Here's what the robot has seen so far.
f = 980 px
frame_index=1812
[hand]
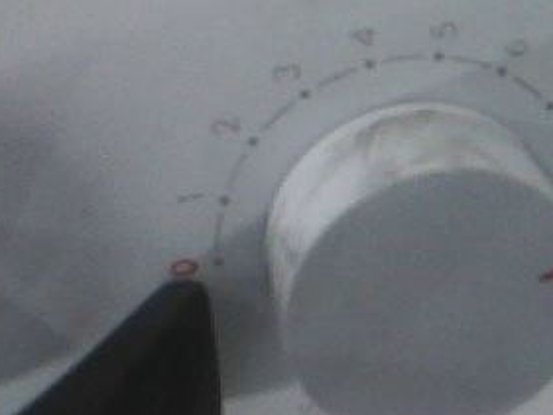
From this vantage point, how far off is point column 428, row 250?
10.9 cm
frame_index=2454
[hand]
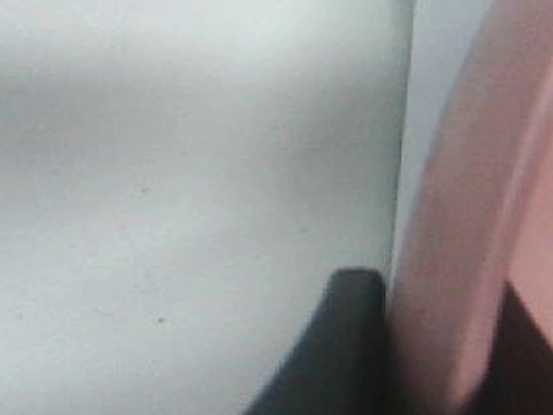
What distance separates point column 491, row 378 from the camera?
9.2 cm
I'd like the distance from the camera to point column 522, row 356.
9.4 cm
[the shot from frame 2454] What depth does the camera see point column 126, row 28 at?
16.3 cm
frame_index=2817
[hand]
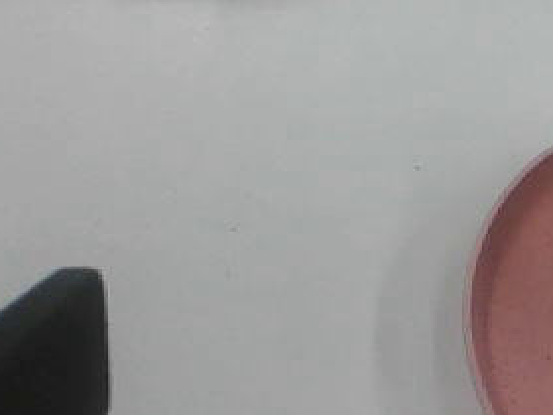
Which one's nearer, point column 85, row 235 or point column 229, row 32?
Point column 85, row 235
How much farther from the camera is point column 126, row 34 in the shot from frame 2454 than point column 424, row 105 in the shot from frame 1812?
4.6 cm
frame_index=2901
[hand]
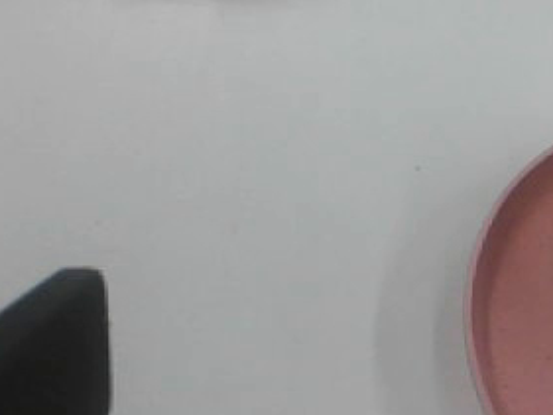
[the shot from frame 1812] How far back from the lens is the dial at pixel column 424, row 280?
11.1 cm
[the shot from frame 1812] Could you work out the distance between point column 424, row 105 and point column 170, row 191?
3.2 cm
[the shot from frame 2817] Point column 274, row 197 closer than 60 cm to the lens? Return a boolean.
True
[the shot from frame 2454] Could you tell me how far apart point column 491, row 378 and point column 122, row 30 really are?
9.5 cm
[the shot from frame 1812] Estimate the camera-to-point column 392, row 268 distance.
11.0 cm
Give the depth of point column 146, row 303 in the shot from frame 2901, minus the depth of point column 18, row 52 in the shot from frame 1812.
30.3 cm
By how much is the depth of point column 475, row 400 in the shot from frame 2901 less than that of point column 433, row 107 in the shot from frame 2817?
9.4 cm
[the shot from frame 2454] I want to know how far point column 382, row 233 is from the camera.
18.7 cm
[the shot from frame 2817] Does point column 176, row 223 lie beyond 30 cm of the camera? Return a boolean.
True
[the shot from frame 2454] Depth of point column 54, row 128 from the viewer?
16.3 cm
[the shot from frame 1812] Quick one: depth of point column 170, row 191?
12.0 cm
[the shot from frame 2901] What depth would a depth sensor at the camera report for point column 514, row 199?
39.1 cm
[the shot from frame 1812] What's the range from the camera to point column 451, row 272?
11.0 cm
